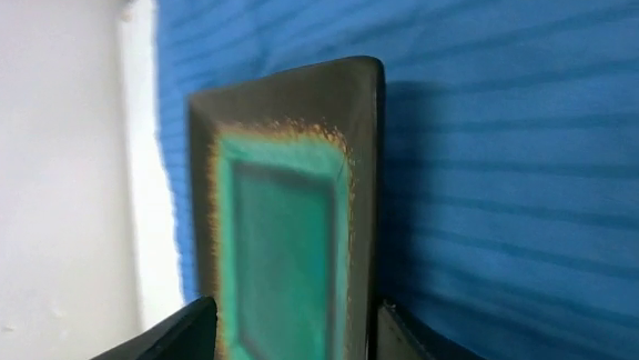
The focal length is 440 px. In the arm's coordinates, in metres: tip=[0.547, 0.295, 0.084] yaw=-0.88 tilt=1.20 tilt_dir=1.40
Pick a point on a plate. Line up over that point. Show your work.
Plate: pixel (285, 230)
Spot straight below the gripper: (341, 294)
Gap right in the image: about -0.045 m
Gap up in the image: about 0.021 m
Image right, in the arm's axes = (cos(yaw), sin(yaw)) = (cos(-0.88), sin(-0.88)) = (0.637, -0.771)
Image up, in the arm's axes = (-sin(yaw), cos(yaw)) = (0.771, 0.637)
Move = gap right * image right + gap up * image up = -0.045 * (0.637, -0.771) + 0.021 * (0.771, 0.637) = (-0.012, 0.048) m
New position = tip + move = (0.547, 0.295) + (-0.012, 0.048) = (0.535, 0.343) m
Distance to move = sqrt((-0.012)^2 + 0.048^2) = 0.049 m
Lined up before moving (within 0.02 m)? 0.049 >= 0.02, so no
